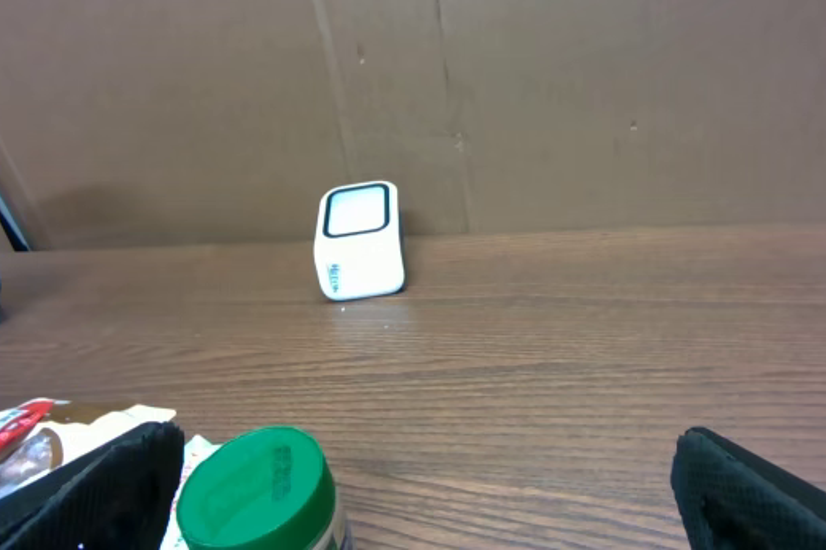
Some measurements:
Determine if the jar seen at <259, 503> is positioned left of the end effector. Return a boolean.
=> True
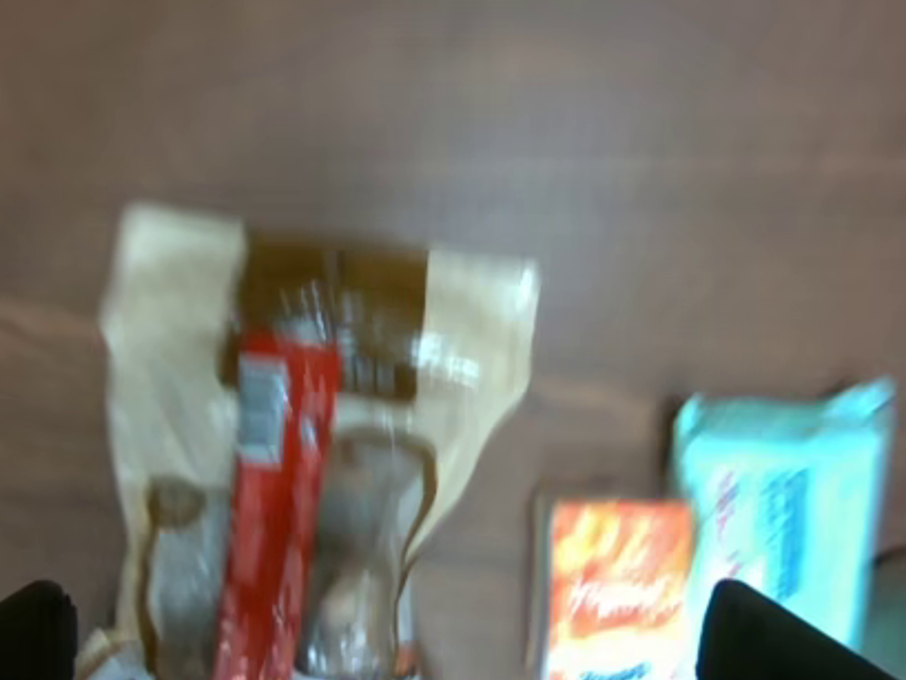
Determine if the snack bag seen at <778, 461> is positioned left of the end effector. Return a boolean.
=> False
